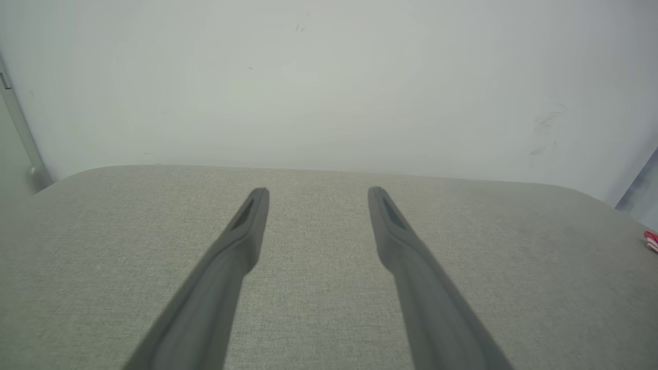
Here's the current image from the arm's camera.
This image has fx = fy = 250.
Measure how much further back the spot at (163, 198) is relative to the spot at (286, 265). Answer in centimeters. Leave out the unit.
9.0

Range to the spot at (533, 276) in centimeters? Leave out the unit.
28.7

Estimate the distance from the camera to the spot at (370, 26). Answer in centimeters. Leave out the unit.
56.9

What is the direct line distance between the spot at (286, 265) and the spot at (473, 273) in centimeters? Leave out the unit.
21.0

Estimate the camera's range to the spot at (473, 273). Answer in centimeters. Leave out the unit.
28.3

